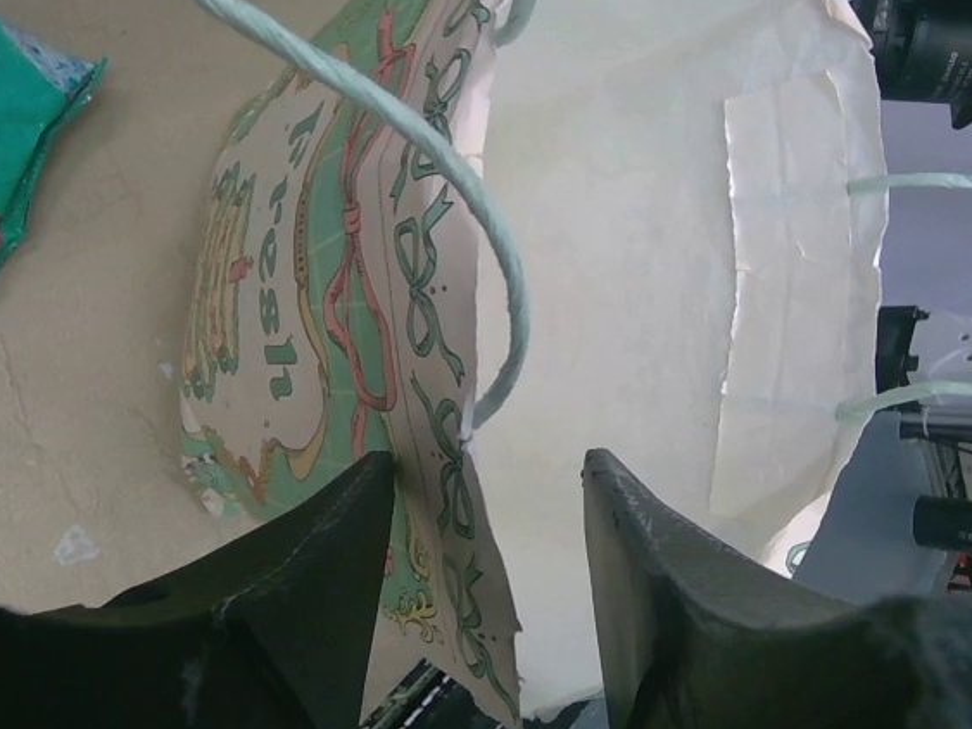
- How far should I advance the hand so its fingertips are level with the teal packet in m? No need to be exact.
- approximately 0.16 m
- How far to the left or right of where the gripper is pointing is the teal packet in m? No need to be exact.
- left: 0.18 m
